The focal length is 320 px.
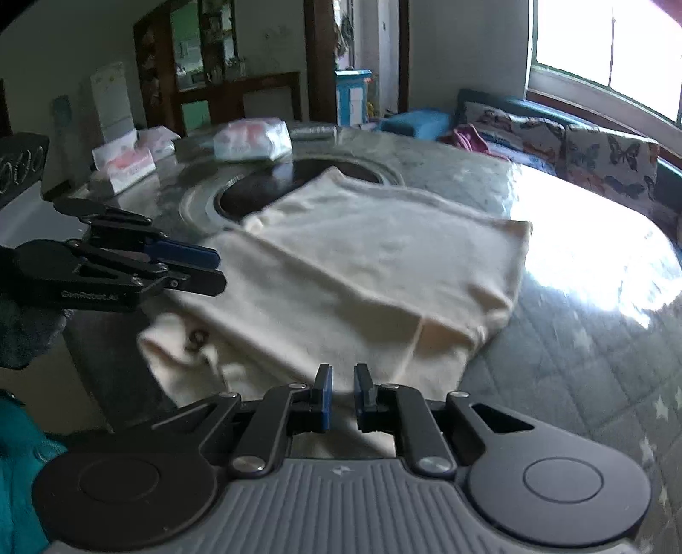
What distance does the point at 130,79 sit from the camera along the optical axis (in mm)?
2822

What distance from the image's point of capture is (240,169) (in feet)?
1.615

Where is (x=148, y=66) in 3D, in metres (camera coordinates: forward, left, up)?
(2.797, 2.600, 3.102)

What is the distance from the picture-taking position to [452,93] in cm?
162.6

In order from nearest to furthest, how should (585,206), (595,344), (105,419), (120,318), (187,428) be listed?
(187,428) < (105,419) < (595,344) < (120,318) < (585,206)

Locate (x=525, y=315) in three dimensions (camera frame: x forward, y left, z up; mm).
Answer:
(227, -149, -15)

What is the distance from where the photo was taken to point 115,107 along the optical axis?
2609mm

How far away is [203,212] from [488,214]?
365mm

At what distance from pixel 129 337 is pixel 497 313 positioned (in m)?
0.294

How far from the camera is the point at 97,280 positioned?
13.1cm

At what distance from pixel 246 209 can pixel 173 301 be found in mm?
194

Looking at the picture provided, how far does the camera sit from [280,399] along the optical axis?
0.308 feet

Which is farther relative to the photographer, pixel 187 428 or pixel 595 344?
pixel 595 344

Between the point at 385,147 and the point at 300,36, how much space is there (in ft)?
7.288

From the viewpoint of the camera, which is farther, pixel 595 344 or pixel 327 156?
pixel 327 156

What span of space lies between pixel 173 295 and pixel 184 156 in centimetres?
53.6

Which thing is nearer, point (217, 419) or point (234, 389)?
point (217, 419)

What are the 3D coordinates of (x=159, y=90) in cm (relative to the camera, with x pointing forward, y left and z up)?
(300.4, 241.1, 271.8)

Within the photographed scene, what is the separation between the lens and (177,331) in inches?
7.73

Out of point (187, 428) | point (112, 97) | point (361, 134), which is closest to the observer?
point (187, 428)

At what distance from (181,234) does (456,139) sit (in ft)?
4.684

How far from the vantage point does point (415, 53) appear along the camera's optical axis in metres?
1.572

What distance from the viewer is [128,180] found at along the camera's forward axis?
1.590 ft
